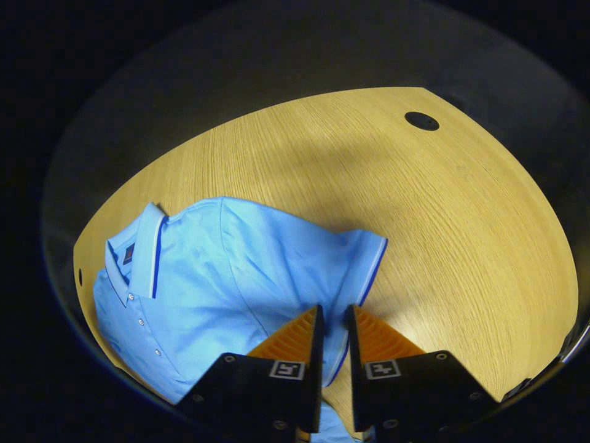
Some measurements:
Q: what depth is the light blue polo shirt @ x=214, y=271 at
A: 16.8 cm.
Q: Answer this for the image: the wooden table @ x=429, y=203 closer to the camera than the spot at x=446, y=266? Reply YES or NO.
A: NO.
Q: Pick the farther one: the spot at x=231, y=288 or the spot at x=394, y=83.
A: The spot at x=394, y=83.
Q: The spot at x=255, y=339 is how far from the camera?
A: 13.3 cm.
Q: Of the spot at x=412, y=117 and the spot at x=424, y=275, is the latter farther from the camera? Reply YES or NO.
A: NO.
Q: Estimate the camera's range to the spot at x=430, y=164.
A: 16.7 cm.
